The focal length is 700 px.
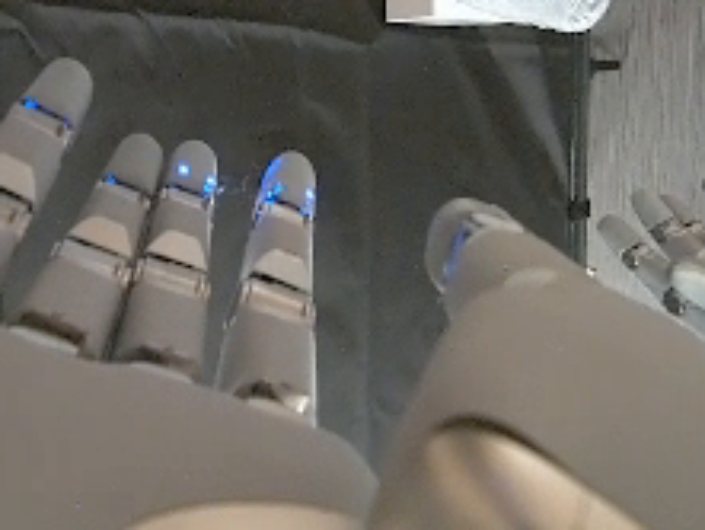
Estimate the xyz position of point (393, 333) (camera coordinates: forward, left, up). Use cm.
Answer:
(82.6, -4.0, -6.8)

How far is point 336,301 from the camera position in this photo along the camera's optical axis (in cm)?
75.6

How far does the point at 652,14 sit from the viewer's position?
1874mm

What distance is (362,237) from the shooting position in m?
0.773

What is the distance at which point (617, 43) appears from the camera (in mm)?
1936

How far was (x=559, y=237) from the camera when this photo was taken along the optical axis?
103.0cm

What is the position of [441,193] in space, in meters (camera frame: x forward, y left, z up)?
(0.864, -0.099, 0.081)

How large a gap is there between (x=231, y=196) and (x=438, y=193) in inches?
11.90

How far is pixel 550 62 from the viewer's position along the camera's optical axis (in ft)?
3.191

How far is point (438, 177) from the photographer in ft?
2.815

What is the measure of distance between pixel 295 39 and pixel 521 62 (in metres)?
0.376

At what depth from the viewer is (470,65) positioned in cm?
88.1

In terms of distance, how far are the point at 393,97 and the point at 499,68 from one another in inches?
7.54

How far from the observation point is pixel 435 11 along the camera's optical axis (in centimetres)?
73.6

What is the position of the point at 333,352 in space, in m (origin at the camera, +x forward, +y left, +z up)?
(0.761, 0.025, -0.083)

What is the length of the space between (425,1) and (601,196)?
1.446m
